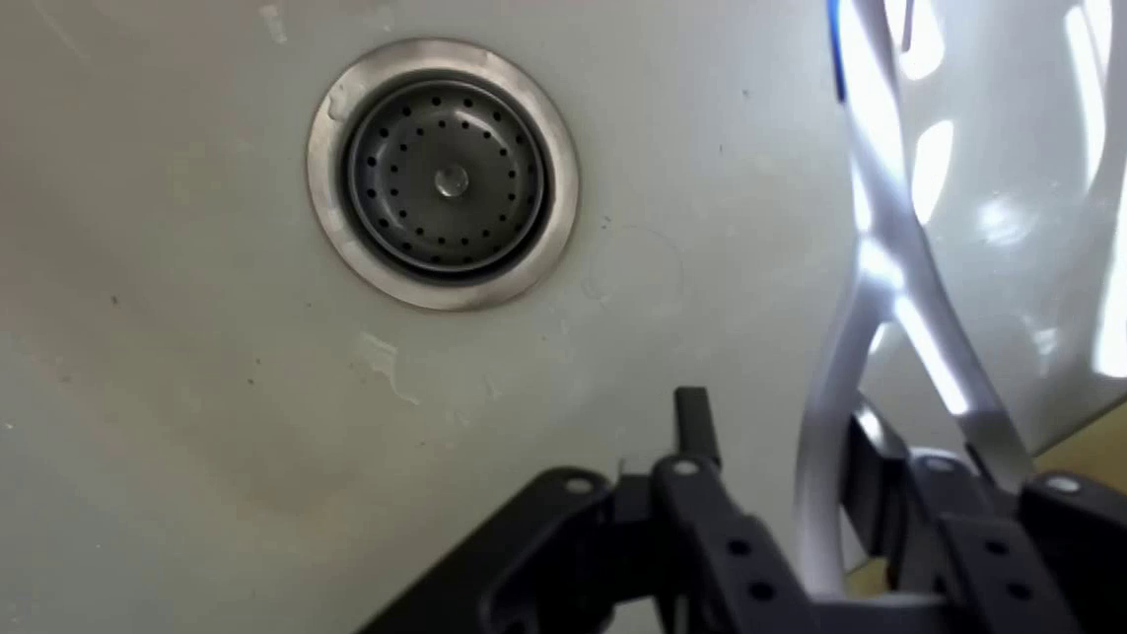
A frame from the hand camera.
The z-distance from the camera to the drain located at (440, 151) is 302 millimetres.
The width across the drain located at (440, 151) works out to 110 millimetres.
